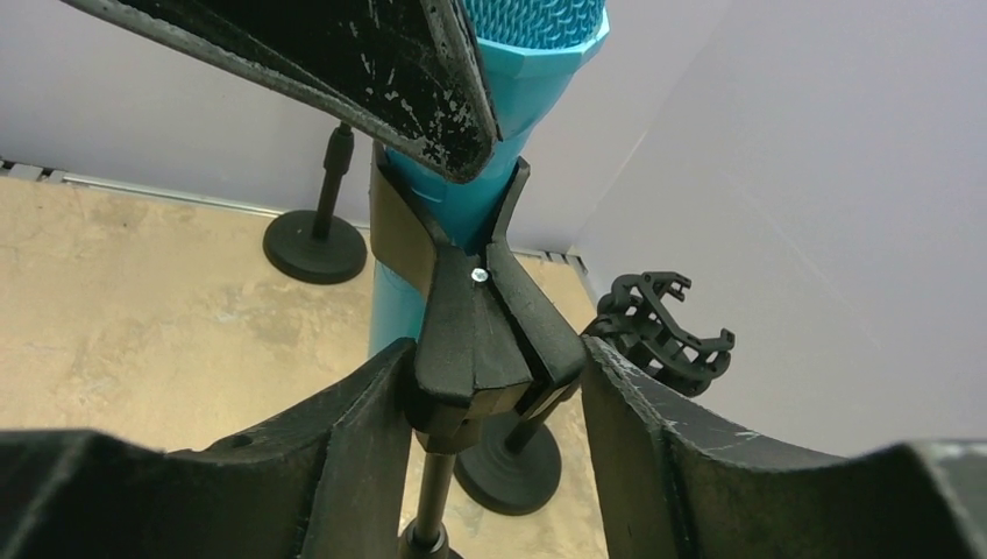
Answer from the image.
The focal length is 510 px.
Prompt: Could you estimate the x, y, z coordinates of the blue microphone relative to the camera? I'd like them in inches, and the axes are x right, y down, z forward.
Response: (0.3, -1.6, 3.6)

